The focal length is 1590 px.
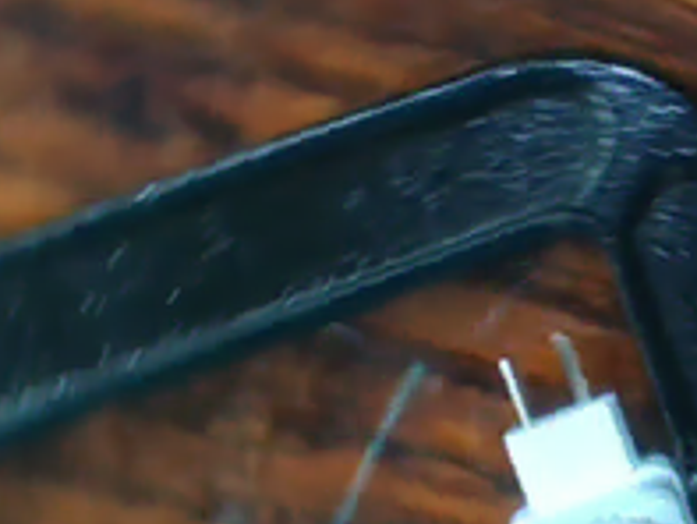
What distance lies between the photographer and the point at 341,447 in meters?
0.393

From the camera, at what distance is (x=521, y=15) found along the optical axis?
0.382 m

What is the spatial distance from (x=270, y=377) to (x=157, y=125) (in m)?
0.066

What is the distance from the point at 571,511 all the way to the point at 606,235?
64 mm

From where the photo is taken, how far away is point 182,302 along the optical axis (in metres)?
0.386

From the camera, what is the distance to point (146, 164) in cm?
39.6

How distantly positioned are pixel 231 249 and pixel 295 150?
28 mm

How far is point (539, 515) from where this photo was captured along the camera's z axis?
37.0 centimetres

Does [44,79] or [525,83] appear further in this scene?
[44,79]

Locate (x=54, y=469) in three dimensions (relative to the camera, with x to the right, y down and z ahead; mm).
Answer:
(-69, 49, 403)

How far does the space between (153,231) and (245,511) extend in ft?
0.233

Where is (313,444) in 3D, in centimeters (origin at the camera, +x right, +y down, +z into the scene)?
(-0.8, 4.4, 39.4)

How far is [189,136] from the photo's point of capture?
0.394 meters

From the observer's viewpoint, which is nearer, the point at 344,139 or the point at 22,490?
the point at 344,139

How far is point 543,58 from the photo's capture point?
371 mm

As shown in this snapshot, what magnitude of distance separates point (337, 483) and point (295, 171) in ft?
0.250

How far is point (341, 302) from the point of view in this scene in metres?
0.382

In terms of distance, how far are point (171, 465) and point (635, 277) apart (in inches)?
4.76

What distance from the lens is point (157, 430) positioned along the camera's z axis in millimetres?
399

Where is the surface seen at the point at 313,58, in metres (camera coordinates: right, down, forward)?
(-0.008, -0.049, 0.390)
